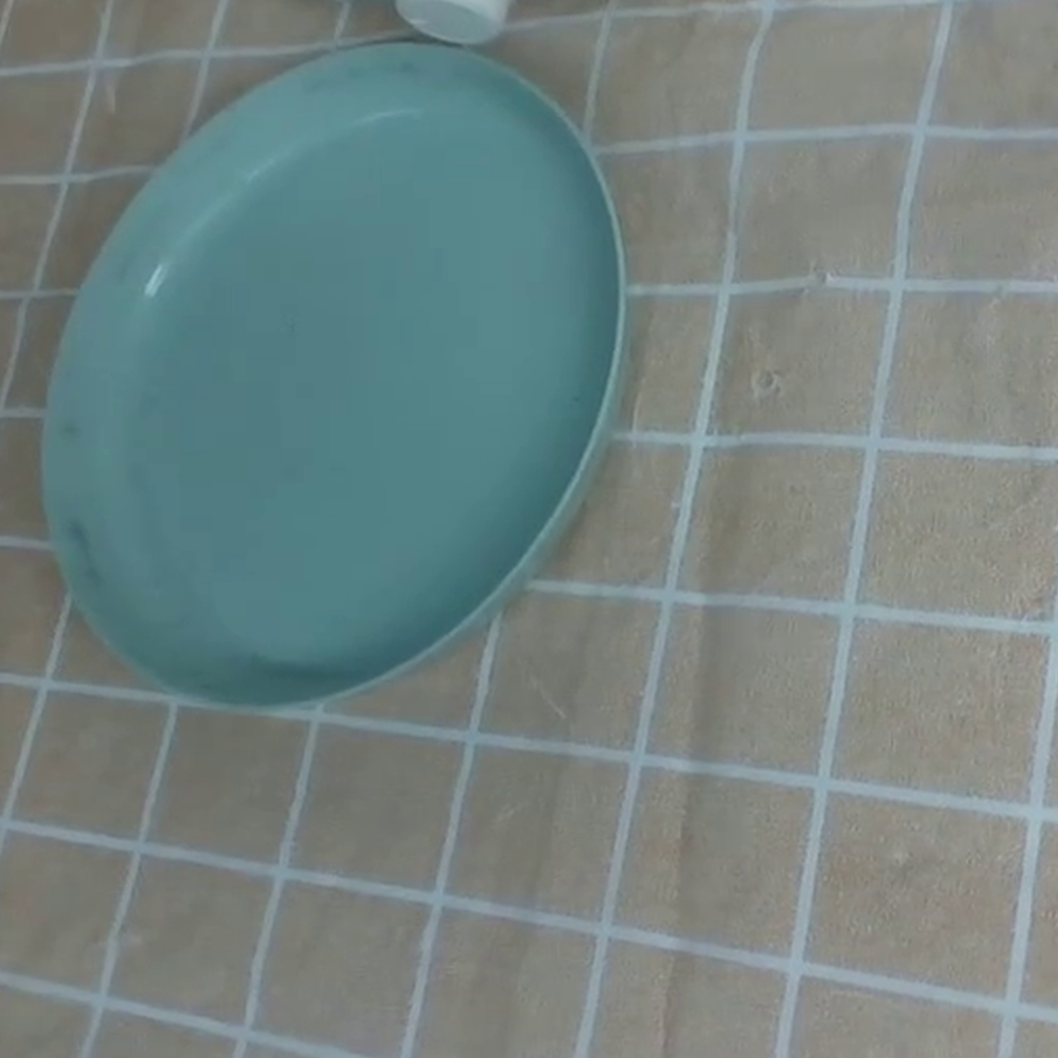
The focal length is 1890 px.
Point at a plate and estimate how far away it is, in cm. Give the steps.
Position in the image: (339, 345)
Endpoints: (180, 696), (496, 64)
Size in the image = sqrt((496 - 180)**2 + (696 - 64)**2) = 707 px
Real size ~ 18.5 cm
Depth = focal length * real size / size in the image = 1890 * 18.5 / 707 = 49.5 cm
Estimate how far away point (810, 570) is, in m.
0.440
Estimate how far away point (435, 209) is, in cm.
50.8
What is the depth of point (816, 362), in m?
0.456
